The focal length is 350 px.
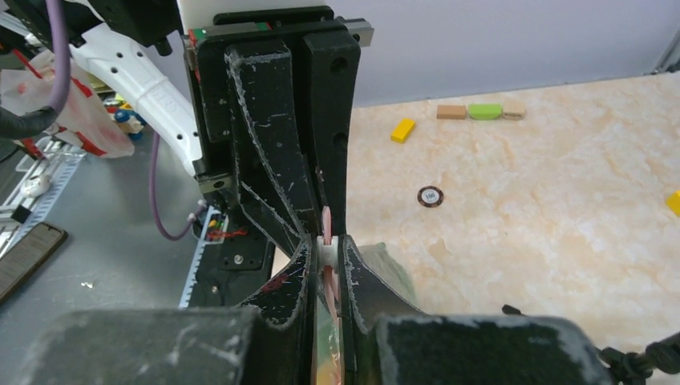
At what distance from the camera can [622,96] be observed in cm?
59.8

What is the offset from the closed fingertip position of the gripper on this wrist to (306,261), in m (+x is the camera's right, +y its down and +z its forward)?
(-0.007, 0.001, -0.040)

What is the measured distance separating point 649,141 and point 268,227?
63.4 cm

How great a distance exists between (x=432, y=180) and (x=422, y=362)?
549 millimetres

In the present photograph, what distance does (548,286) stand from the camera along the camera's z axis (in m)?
0.434

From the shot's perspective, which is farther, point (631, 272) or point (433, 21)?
point (433, 21)

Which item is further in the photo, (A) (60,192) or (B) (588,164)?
(A) (60,192)

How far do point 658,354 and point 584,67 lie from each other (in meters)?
0.616

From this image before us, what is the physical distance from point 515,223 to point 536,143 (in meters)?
0.166

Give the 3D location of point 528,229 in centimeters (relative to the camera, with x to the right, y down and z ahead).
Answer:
(26.4, 4.9, 48.4)

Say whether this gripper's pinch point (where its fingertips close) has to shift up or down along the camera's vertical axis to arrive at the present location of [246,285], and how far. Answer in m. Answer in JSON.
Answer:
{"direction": "down", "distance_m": 0.110}

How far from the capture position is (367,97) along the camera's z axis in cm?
75.7

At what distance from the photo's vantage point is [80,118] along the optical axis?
2.058 feet

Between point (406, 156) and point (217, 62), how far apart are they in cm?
50.2

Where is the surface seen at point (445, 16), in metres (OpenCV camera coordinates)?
(0.187, -0.316, 0.611)

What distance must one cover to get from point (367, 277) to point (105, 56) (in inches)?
17.58

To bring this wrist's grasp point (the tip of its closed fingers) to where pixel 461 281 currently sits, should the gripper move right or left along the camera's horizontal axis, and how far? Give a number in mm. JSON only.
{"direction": "right", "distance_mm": 164}

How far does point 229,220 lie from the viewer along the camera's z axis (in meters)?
0.568

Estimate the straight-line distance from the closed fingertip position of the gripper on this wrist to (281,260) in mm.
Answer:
392

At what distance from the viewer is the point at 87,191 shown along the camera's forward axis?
2.225ft

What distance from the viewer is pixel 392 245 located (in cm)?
50.5

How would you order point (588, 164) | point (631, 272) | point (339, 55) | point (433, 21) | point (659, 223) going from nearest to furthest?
point (339, 55)
point (631, 272)
point (659, 223)
point (588, 164)
point (433, 21)

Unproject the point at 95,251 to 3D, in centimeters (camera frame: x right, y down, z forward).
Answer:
(-41.8, 9.7, 58.6)

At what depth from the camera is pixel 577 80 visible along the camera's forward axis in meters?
0.698

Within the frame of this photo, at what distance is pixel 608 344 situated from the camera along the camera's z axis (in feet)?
1.268

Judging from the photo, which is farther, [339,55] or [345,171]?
[345,171]

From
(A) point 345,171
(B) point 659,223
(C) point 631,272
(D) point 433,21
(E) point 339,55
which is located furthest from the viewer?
(D) point 433,21
